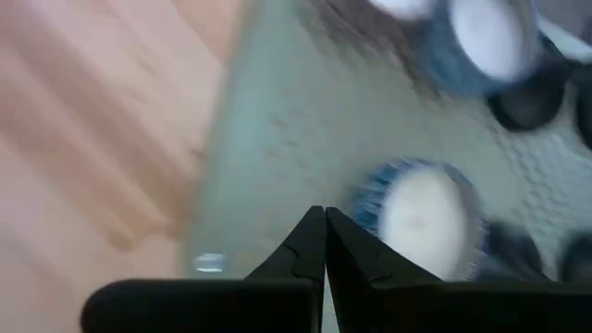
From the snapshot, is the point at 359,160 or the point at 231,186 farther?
the point at 359,160

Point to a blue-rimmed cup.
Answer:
(422,217)

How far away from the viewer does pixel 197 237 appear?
0.27 meters

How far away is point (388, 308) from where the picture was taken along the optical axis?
2.02 inches

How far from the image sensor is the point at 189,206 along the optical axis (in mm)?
274

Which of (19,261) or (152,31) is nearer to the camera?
(19,261)

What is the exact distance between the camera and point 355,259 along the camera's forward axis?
68 millimetres

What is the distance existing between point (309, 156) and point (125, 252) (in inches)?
7.39

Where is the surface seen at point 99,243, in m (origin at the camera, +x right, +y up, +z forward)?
(-0.165, -0.064, 0.251)

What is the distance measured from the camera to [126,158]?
0.854 feet

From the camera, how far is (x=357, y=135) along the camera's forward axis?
323 mm

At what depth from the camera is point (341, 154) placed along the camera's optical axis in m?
0.32

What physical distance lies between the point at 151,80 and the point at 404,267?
10.87 inches

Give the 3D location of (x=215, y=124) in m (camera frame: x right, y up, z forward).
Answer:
(-0.076, 0.041, 0.287)

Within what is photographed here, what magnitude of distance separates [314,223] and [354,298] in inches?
1.00

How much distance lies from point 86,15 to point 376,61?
0.924 ft

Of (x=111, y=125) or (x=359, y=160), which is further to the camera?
(x=359, y=160)

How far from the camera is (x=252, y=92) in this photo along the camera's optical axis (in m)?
0.30
